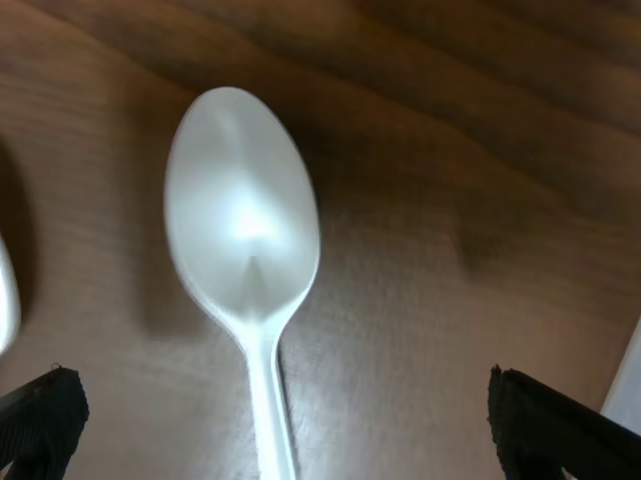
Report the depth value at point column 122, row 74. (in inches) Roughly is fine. Around 4 in.
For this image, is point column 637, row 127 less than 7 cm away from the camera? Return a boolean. false
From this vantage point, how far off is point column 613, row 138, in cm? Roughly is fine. 12 cm, roughly.
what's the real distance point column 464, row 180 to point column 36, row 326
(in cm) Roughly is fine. I'd say 13 cm.
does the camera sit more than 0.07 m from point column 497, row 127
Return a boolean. true
